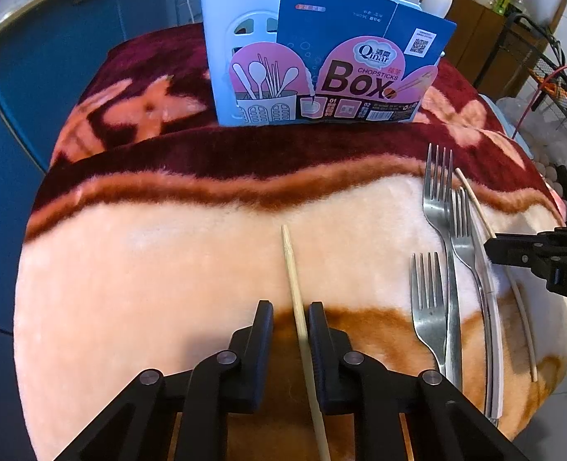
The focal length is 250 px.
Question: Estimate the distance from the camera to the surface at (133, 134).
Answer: Around 7.7 inches

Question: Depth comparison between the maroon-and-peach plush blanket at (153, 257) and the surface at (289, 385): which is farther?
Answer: The maroon-and-peach plush blanket at (153, 257)

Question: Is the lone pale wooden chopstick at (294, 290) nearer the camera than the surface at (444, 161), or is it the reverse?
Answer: The lone pale wooden chopstick at (294, 290)

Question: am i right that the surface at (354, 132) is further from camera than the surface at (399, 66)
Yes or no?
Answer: Yes

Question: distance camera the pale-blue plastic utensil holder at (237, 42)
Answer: Around 4.9 inches

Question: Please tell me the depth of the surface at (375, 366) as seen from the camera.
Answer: Around 2.7 inches

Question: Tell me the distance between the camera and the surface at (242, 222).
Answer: Around 5.6 inches

